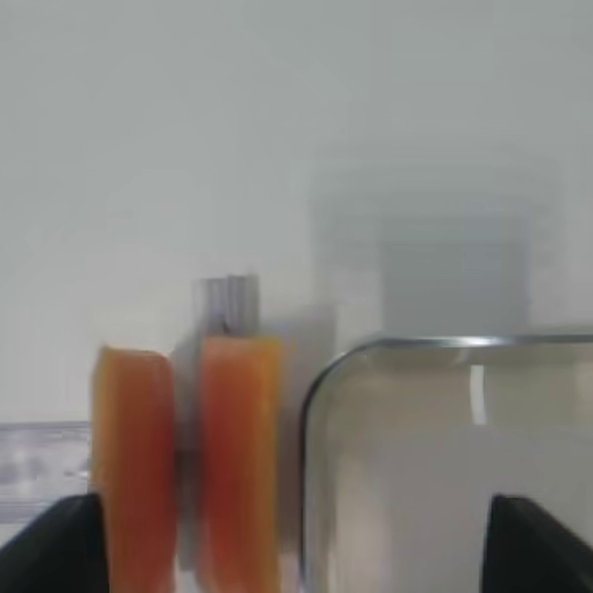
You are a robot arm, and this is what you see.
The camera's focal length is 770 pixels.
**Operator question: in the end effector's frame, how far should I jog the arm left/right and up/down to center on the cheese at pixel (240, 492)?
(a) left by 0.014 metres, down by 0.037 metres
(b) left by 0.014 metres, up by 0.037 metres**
a

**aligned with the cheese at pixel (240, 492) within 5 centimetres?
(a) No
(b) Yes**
b

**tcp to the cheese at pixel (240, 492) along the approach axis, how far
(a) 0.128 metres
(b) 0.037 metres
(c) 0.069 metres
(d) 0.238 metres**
c

